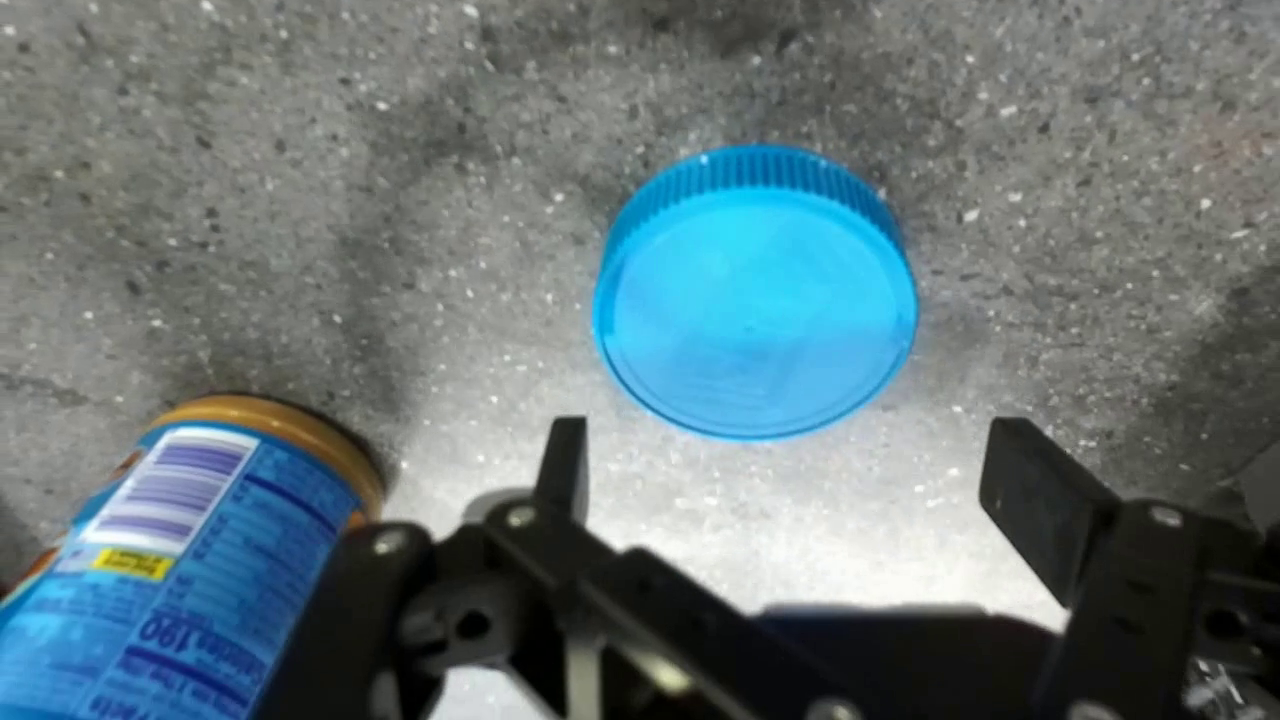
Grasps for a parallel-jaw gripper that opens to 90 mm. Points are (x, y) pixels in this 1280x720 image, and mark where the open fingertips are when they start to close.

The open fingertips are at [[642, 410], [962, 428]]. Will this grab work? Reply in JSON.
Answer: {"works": false, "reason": "slips"}

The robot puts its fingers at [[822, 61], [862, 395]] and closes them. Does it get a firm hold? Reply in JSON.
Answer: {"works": true}

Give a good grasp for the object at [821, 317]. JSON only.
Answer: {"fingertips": [[560, 282], [946, 256]]}

